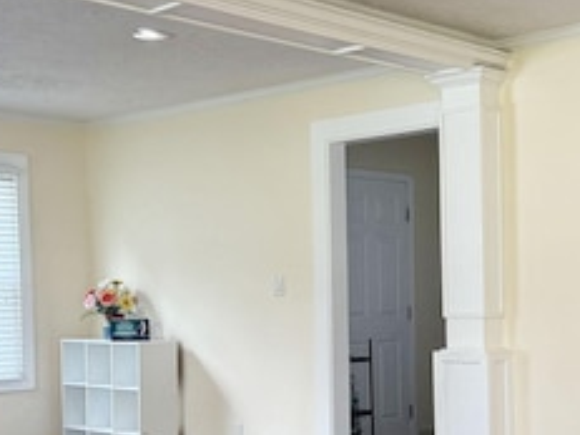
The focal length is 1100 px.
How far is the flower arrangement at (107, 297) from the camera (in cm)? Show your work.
Endpoints: (82, 300), (139, 300)
True size ≈ 38.3 cm
Apparent size = 139 - 82 = 57 px
Distance = focal length × true size / apparent size = 1100 × 38.3 / 57 = 739.1 cm
